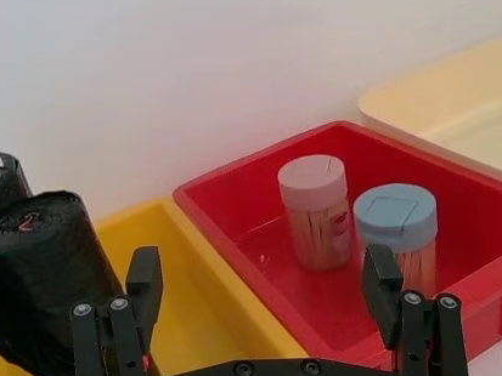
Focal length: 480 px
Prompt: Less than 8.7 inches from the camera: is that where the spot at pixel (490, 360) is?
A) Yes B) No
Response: B) No

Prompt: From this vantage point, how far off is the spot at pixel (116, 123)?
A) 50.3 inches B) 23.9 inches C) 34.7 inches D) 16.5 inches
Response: D) 16.5 inches

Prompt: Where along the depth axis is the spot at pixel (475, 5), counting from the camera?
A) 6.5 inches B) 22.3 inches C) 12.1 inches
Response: B) 22.3 inches

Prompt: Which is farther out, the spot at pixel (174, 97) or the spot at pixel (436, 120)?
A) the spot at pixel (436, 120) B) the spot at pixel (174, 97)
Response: A) the spot at pixel (436, 120)

